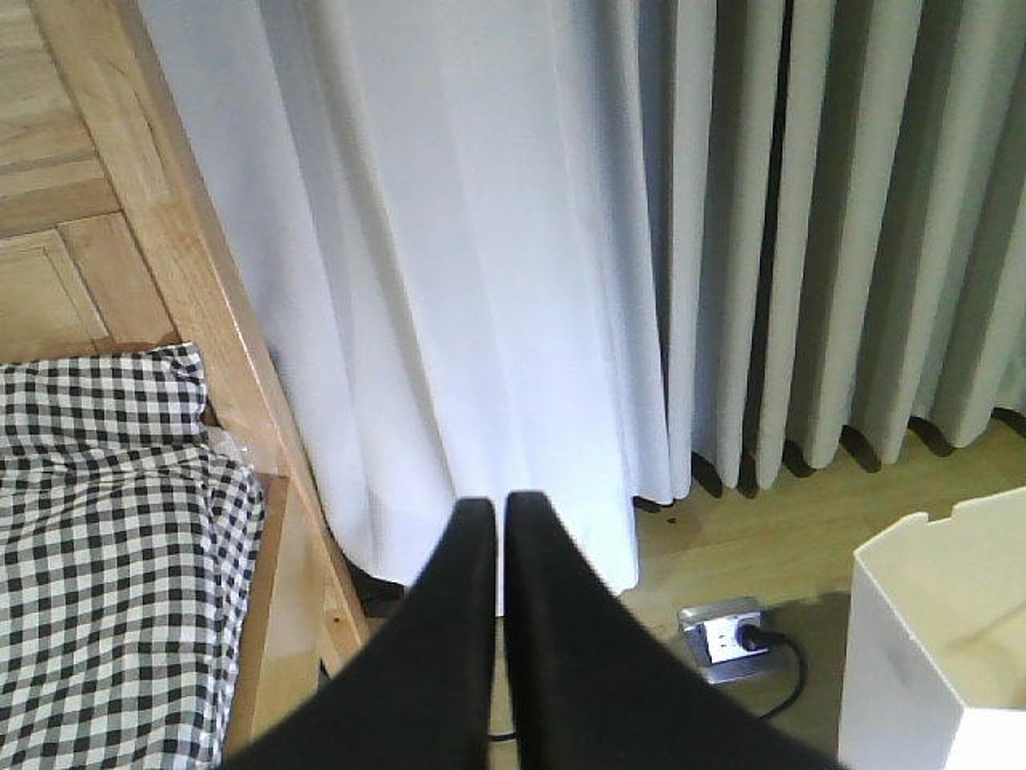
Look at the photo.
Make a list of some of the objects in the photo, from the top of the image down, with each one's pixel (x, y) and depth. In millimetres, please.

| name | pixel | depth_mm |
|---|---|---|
| beige curtain | [847, 210] | 1075 |
| wooden bed | [111, 236] | 759 |
| white curtain | [576, 252] | 924 |
| black white checkered bedding | [156, 397] | 811 |
| black white checkered bedding | [127, 570] | 657 |
| power strip | [710, 631] | 1138 |
| white box | [935, 672] | 572 |

